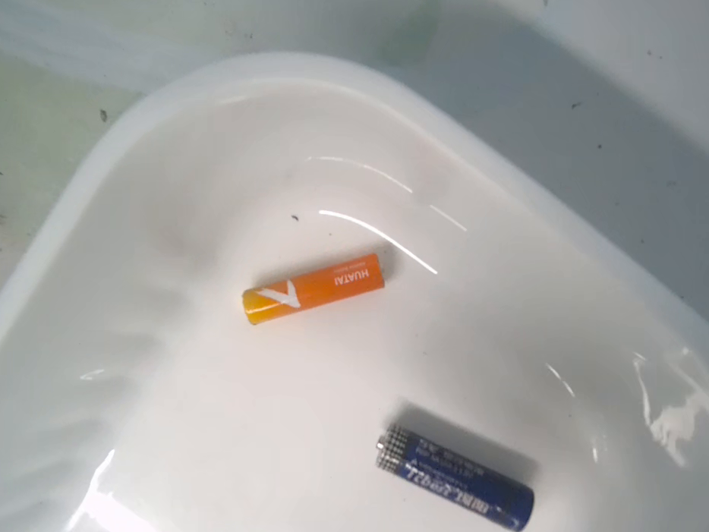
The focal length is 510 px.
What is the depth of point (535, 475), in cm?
16.2
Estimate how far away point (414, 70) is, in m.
0.162
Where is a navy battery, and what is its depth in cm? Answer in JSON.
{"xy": [456, 479], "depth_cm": 15.7}
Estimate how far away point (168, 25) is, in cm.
16.7
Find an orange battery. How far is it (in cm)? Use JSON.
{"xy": [313, 290], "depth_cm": 15.5}
